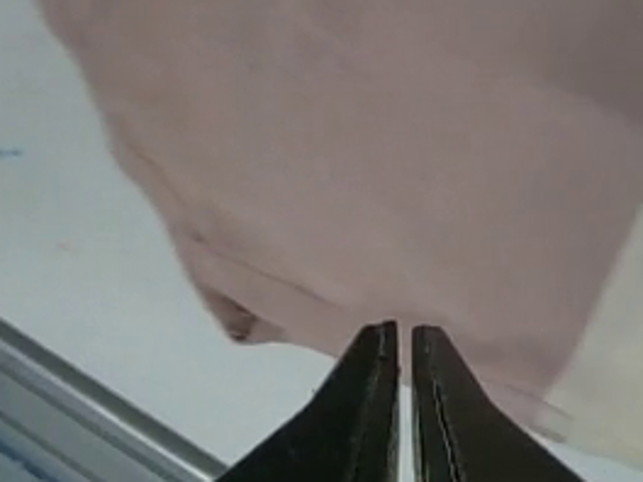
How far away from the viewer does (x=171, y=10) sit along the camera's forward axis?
0.26m

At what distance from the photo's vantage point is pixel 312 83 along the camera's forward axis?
0.24m

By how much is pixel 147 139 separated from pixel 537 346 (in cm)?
12.8

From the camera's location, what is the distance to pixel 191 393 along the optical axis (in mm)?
340

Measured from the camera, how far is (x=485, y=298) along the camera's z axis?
0.24 meters

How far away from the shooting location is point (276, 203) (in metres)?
0.27

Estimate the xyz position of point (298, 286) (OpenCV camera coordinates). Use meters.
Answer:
(-0.006, 0.013, 0.283)

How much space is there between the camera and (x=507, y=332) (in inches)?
9.69

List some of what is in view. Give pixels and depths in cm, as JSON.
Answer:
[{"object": "cloth", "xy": [393, 35], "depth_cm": 22.0}]

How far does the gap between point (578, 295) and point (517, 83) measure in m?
0.06

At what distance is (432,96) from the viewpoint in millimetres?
222

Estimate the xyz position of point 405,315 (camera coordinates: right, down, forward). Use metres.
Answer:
(0.023, 0.020, 0.264)

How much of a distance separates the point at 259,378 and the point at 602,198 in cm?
14.3

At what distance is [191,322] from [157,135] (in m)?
0.07

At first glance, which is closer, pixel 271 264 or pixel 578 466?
pixel 578 466

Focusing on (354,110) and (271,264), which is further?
(271,264)

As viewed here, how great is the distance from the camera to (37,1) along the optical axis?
0.938 ft
